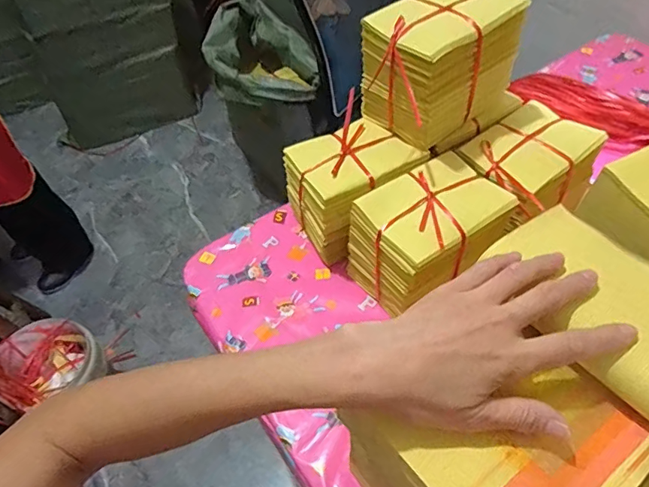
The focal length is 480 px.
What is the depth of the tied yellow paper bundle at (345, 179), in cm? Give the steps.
Opposite edges: (421, 150), (324, 263)
Actual span ≈ 20.8 cm
Span in pixels = √((421 - 324)² + (263 - 150)²) = 149 px
Distance from the camera = focal length × actual span / span in pixels = 480 × 20.8 / 149 = 67.0 cm
